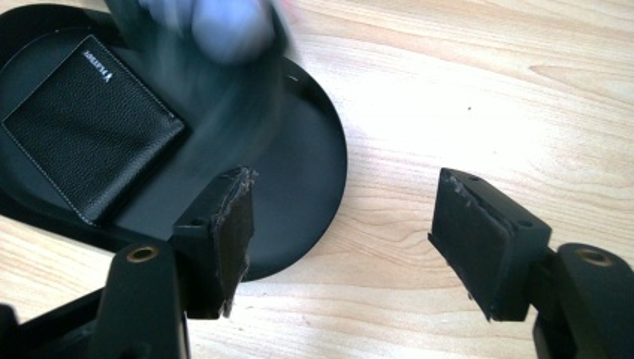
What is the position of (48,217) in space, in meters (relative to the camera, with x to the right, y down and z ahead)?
(-0.200, 0.029, 0.241)

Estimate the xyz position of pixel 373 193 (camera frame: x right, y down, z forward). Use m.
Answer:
(0.040, 0.010, 0.228)

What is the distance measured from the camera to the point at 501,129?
0.739 feet

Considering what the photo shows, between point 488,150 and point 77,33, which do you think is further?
point 77,33

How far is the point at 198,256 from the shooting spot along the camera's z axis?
0.071 m

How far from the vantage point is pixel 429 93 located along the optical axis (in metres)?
0.233

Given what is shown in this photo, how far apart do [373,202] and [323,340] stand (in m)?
0.100

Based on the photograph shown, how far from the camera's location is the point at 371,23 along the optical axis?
24.3 centimetres

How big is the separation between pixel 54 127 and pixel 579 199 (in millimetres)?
368

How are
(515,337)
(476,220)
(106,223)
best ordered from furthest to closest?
(106,223)
(515,337)
(476,220)

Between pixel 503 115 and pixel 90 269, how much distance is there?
1.048 feet

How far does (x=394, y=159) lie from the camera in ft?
0.752

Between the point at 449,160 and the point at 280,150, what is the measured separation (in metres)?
0.119

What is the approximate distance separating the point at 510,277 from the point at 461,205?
23 millimetres

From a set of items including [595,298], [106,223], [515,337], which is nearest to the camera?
[595,298]

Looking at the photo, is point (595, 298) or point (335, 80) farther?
point (335, 80)

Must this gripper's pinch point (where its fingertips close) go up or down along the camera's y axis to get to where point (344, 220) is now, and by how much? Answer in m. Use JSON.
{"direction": "down", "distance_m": 0.022}

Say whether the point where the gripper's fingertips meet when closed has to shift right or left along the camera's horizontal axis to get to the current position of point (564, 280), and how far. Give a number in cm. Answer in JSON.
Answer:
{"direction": "right", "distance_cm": 3.7}

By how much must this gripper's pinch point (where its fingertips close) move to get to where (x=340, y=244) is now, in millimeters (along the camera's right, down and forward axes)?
(8, 39, 114)

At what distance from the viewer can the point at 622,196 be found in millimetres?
214

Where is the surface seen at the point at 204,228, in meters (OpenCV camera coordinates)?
(-0.024, 0.010, 0.069)

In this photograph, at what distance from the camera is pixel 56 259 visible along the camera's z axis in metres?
0.243

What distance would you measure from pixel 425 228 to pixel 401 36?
14.1 centimetres

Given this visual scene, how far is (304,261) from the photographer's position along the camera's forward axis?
8.93 inches

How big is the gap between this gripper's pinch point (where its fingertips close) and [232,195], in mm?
41

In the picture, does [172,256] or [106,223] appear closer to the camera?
[172,256]

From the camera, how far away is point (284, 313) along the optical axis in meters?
0.224
